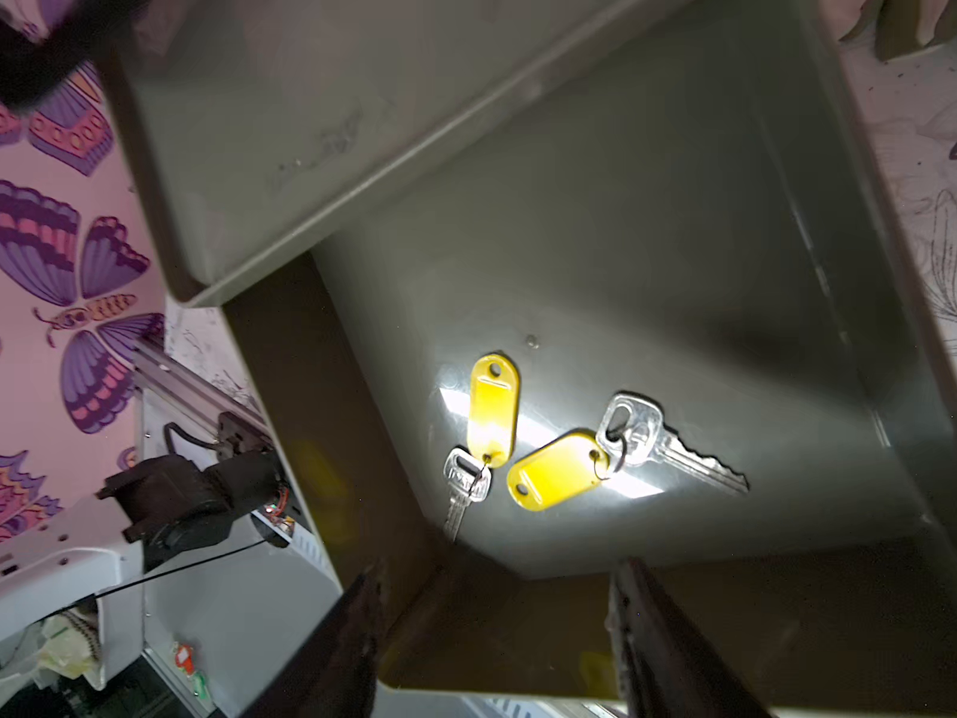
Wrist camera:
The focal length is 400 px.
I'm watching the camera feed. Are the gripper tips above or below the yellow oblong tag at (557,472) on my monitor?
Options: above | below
below

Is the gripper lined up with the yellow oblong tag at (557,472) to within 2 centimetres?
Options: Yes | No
No

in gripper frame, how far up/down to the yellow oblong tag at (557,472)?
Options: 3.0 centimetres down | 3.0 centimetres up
3.0 centimetres down

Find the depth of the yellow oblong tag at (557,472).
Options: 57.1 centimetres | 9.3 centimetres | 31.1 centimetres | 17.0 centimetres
17.0 centimetres

